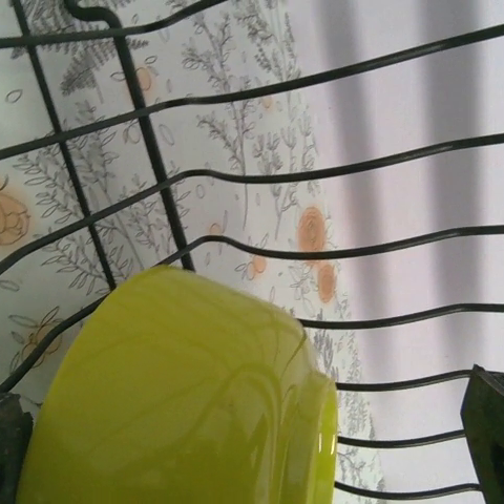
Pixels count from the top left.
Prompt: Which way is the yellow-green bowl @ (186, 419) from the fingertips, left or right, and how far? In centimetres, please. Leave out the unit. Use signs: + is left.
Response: +1.1

